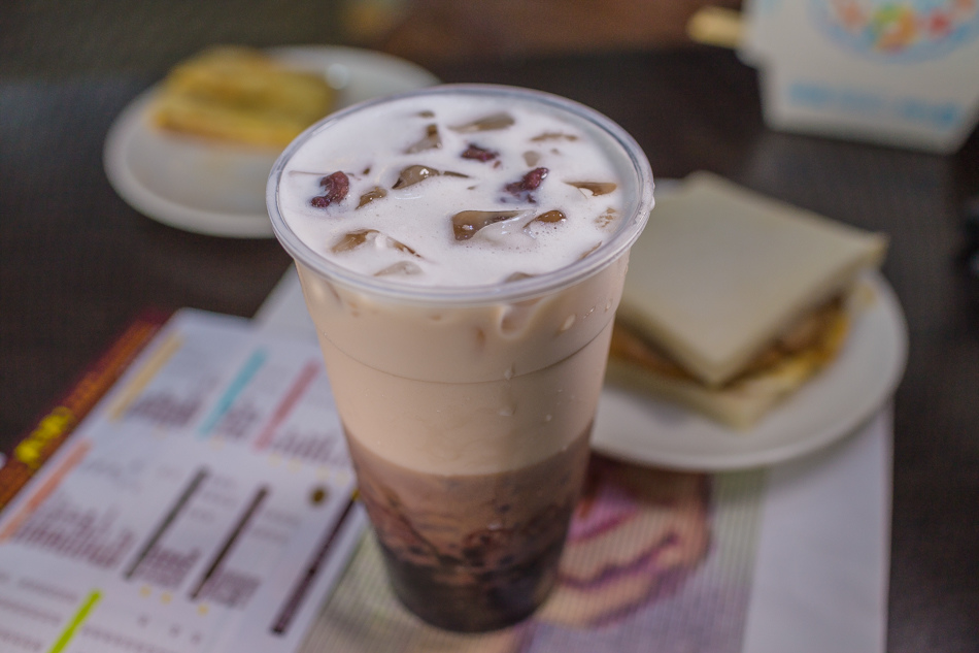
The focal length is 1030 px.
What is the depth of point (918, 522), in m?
0.322
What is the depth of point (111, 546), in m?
0.315
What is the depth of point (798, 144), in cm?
48.5
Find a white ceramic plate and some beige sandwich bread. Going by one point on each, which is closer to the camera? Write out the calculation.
White ceramic plate: at (224, 167), depth ≈ 46.0 cm
Beige sandwich bread: at (736, 298), depth ≈ 37.5 cm
Compare the depths: 37.5 < 46.0
Closer to the camera: beige sandwich bread
